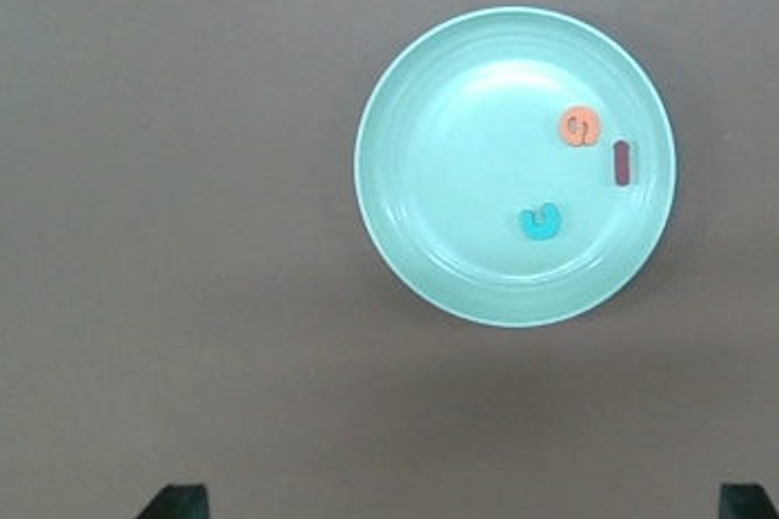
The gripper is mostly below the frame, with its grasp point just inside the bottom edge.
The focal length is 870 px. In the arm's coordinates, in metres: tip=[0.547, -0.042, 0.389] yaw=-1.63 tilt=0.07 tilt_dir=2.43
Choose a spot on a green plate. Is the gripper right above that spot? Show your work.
Green plate: pixel (448, 148)
Spot straight below the gripper: (531, 186)
Offset right in the image ≈ -0.053 m
Offset up in the image ≈ 0.026 m
Image right, in the arm's axes = (cos(yaw), sin(yaw)) = (cos(-1.63), sin(-1.63)) = (-0.059, -0.998)
Image up, in the arm's axes = (-sin(yaw), cos(yaw)) = (0.998, -0.059)
Move = offset right × image right + offset up × image up = -0.053 × (-0.059, -0.998) + 0.026 × (0.998, -0.059) = (0.029, 0.051) m
Target = tip + move = (0.547, -0.042) + (0.029, 0.051) = (0.576, 0.009) m
Distance to move = √(0.029² + 0.051²) = 0.059 m
Lined up (within 0.02 m)? 0.059 ≥ 0.02, so no
